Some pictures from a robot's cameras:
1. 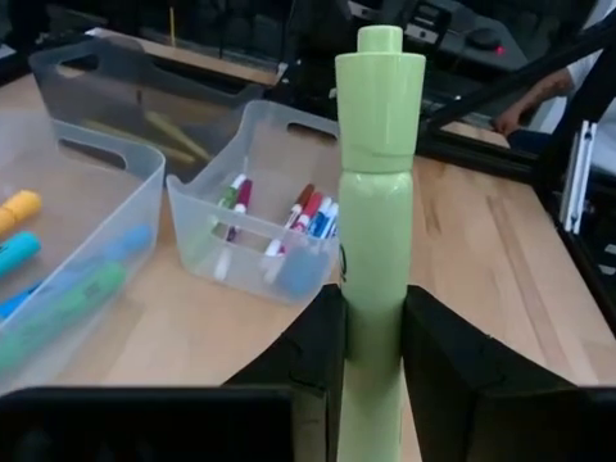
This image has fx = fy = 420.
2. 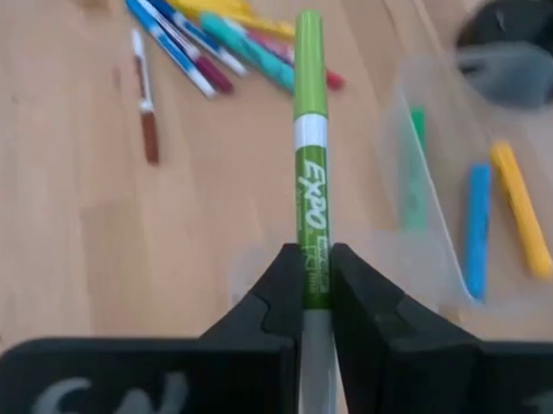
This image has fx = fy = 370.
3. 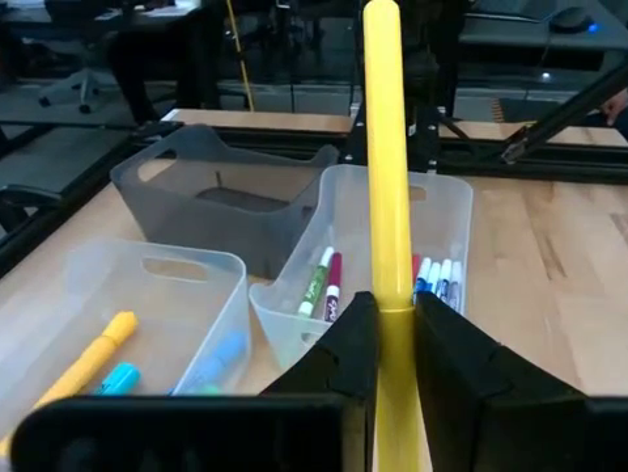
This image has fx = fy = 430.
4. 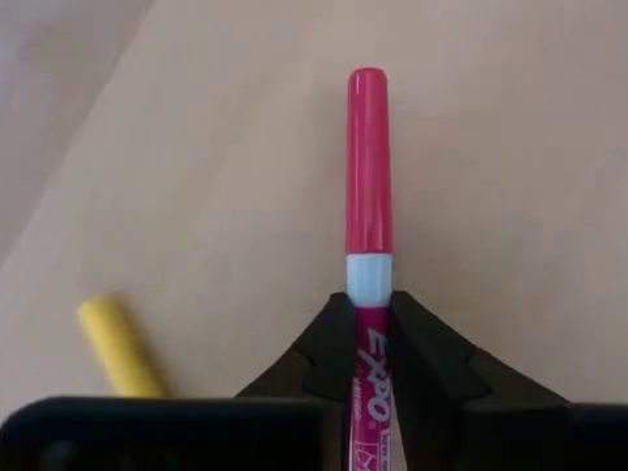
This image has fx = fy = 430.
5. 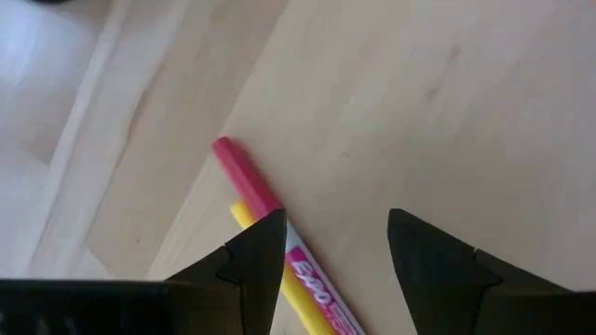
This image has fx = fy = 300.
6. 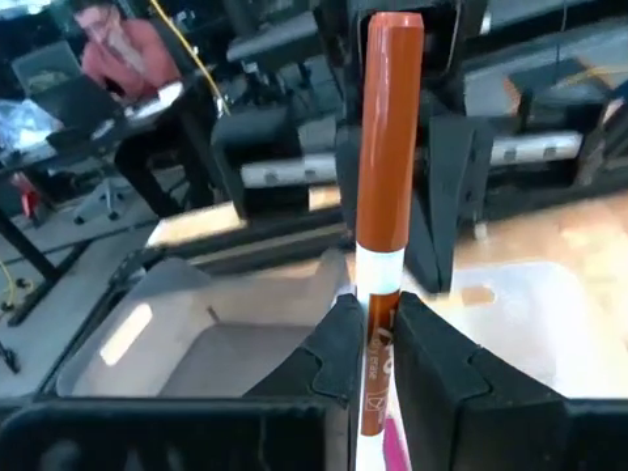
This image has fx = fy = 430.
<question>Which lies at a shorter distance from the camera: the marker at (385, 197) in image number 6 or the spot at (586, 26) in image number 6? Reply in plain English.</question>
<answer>The marker at (385, 197) in image number 6 is closest.</answer>
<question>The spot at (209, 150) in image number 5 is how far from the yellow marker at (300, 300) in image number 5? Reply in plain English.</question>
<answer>About 84 mm, straight-line.</answer>
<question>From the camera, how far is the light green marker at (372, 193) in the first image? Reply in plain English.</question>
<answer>88 mm.</answer>
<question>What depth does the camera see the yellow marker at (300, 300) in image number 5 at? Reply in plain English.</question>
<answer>Estimated at 129 mm.</answer>
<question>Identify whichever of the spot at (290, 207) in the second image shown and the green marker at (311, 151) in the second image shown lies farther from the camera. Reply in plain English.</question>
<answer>The spot at (290, 207) in the second image shown is more distant.</answer>
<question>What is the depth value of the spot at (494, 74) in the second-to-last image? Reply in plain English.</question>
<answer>The depth is 115 mm.</answer>
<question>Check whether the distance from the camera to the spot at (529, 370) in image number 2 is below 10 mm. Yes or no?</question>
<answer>No.</answer>
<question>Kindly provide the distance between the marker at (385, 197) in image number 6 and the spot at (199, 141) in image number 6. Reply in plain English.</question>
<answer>About 1899 mm apart.</answer>
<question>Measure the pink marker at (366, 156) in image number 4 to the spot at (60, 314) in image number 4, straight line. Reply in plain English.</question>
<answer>That's roughly 102 mm.</answer>
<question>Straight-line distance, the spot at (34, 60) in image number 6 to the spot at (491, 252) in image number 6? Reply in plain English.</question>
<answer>About 3372 mm apart.</answer>
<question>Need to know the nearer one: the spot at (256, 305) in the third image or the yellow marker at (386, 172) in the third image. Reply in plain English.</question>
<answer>The yellow marker at (386, 172) in the third image is closer.</answer>
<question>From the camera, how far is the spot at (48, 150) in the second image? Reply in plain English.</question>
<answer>About 327 mm.</answer>
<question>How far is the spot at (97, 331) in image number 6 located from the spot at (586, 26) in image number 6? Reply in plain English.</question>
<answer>About 826 mm apart.</answer>
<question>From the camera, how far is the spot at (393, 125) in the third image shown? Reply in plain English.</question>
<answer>The camera is 103 mm from the spot at (393, 125) in the third image shown.</answer>
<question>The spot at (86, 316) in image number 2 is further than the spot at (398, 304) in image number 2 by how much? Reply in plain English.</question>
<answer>The gap is 215 mm.</answer>
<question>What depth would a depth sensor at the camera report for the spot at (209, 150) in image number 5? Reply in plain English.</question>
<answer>Maybe 152 mm.</answer>
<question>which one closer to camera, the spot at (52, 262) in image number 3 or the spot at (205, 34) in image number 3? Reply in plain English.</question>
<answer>That would be the spot at (52, 262) in image number 3.</answer>
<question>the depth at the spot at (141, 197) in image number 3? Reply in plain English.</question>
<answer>Looks like 415 mm.</answer>
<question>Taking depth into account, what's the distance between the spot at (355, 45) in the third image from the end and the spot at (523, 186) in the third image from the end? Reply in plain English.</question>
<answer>Straight line: 62 mm.</answer>
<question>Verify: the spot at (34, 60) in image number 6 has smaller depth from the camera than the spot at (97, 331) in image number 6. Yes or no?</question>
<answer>No.</answer>
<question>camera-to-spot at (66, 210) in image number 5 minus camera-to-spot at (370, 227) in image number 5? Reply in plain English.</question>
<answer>Around 50 mm deeper.</answer>
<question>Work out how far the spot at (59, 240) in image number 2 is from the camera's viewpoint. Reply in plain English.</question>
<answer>It's roughly 301 mm from the lens.</answer>
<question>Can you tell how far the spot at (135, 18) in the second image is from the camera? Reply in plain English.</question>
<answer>384 mm.</answer>
